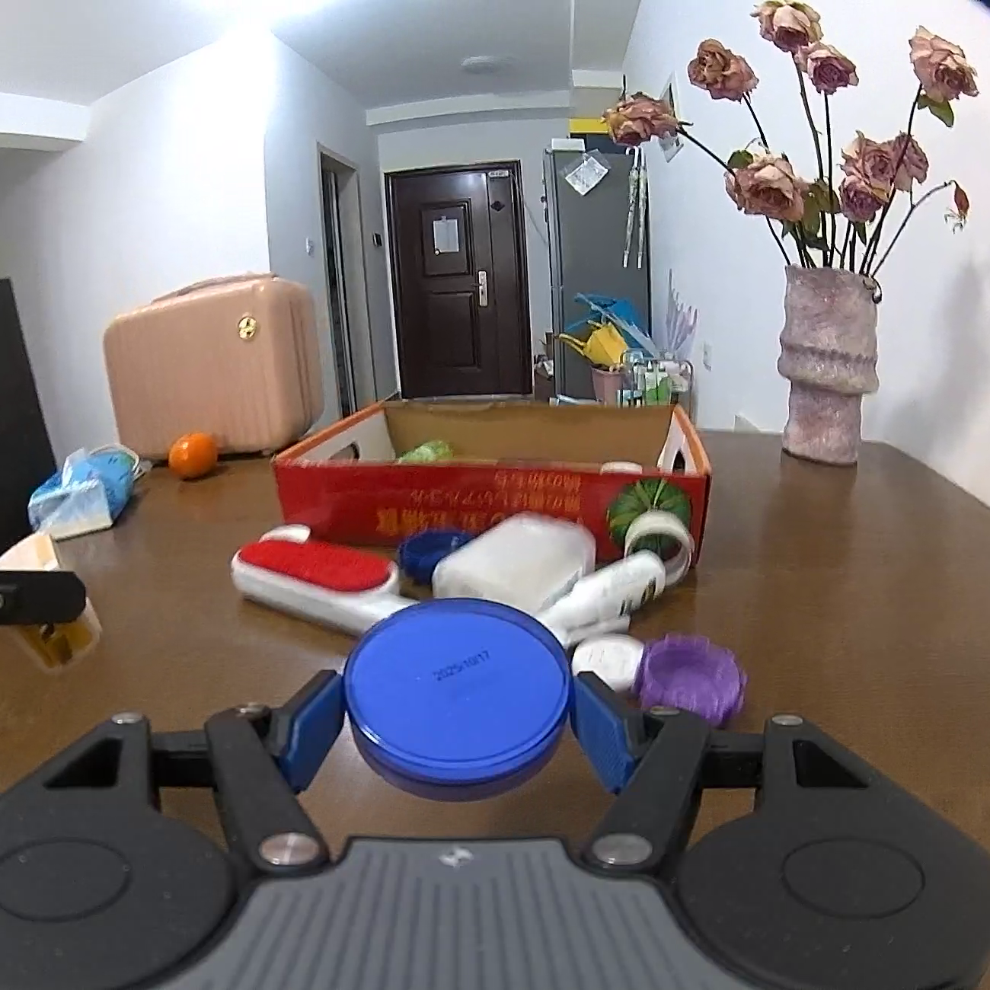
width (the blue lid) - 0.053 m.
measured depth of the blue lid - 0.132 m.
